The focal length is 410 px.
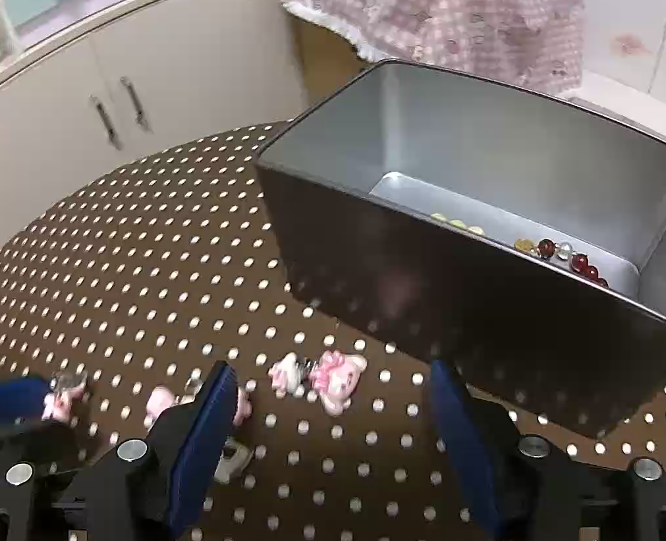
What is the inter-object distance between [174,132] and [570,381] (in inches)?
34.08

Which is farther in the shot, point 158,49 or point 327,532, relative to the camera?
point 158,49

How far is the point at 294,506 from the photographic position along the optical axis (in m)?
0.115

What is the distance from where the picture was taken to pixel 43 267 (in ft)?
0.667

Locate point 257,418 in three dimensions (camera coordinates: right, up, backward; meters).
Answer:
(-0.027, -0.052, -0.136)

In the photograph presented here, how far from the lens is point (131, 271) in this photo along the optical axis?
0.191 meters

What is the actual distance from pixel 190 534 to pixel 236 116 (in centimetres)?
93.2

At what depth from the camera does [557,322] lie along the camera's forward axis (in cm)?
9.1

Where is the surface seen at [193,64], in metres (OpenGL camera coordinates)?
(-0.291, 0.433, -0.742)

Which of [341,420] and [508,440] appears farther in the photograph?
[341,420]

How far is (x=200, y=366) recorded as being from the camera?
15.2 centimetres

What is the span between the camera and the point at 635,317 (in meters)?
0.074

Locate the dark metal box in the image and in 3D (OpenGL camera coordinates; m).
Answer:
(475, 295), at (0.037, -0.007, -0.103)

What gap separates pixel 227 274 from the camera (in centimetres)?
18.2

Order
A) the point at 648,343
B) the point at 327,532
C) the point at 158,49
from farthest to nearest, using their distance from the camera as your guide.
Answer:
the point at 158,49 → the point at 327,532 → the point at 648,343

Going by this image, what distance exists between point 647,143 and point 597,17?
1298 millimetres

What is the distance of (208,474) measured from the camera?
83 millimetres

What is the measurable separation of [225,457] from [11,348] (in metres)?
0.143
